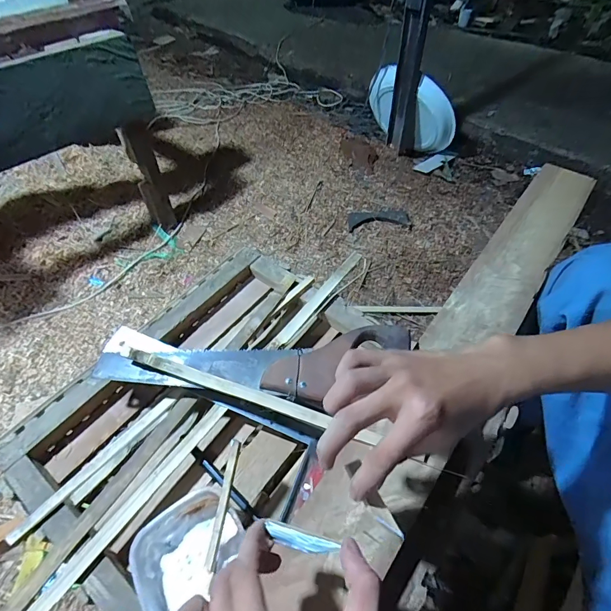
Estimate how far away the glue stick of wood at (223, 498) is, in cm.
35.4
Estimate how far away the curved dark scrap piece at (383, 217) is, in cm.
125.0
